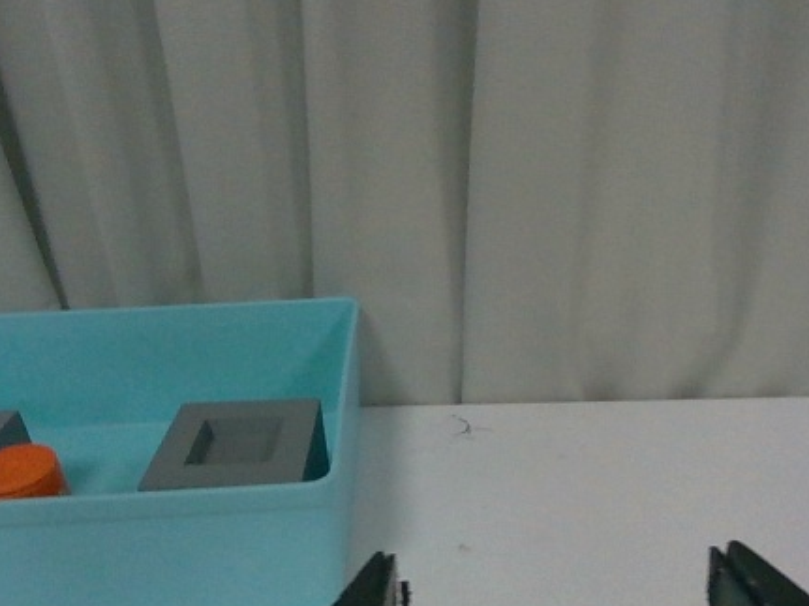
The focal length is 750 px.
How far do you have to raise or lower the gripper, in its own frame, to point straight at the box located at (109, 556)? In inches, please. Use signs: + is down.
7.7
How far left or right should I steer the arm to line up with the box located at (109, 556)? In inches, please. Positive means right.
-7.5
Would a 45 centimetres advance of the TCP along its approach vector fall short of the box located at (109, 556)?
no
